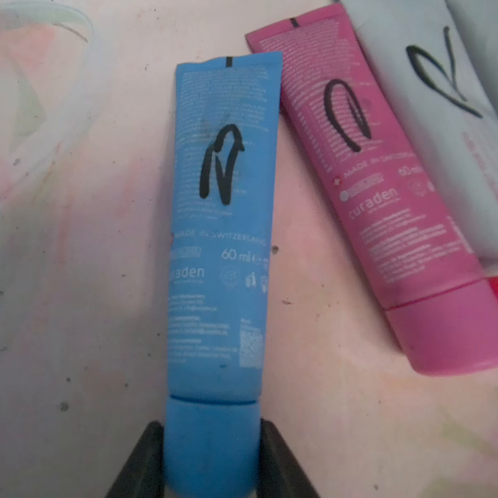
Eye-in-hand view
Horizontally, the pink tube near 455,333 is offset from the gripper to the right.
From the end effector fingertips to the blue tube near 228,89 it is 10.9 cm.
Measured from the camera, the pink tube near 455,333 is 7.9 cm away.
